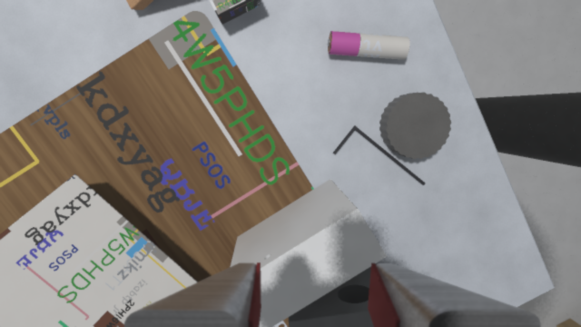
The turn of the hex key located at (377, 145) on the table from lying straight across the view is 38 degrees.
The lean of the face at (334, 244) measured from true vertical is 90 degrees.
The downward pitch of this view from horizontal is 81 degrees.
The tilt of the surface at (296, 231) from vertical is 0 degrees.
